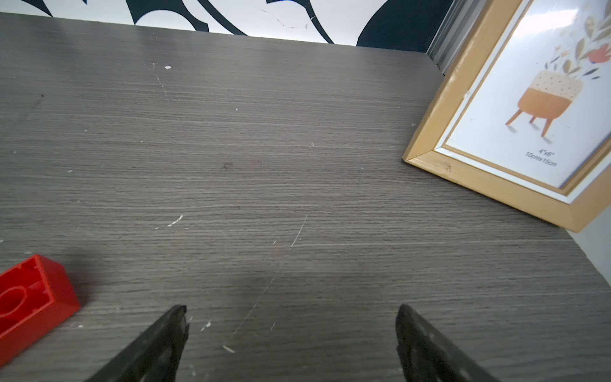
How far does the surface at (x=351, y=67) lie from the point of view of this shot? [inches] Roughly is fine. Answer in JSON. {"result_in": 12}
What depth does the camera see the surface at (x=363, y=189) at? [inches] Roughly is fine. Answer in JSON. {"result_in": 7}
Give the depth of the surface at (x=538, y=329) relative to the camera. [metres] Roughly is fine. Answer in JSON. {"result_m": 0.13}
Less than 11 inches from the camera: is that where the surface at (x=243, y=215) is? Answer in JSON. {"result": true}
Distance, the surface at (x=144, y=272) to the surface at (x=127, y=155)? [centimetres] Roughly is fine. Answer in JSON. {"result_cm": 10}
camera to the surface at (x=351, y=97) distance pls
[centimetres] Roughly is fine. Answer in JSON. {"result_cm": 26}
